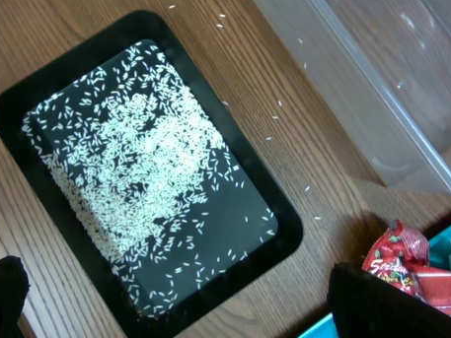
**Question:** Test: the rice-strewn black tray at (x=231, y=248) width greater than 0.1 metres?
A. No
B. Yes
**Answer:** B

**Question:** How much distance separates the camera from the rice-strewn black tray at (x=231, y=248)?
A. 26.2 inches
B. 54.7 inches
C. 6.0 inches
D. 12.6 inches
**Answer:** D

